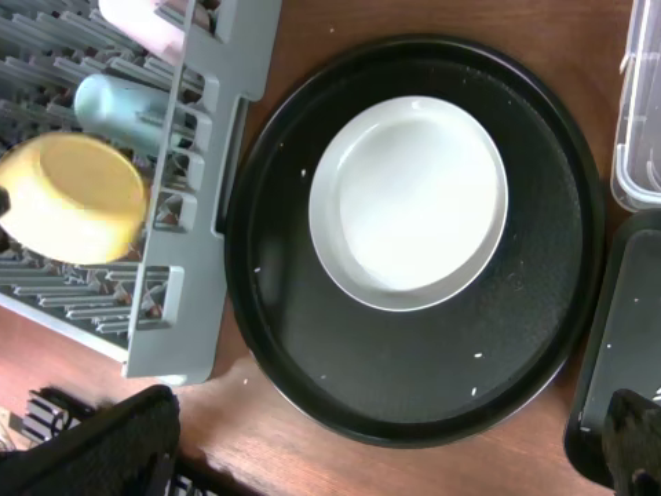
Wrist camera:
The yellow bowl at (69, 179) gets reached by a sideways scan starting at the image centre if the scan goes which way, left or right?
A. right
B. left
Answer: B
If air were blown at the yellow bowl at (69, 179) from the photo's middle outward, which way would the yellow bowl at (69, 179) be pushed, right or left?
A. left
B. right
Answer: A
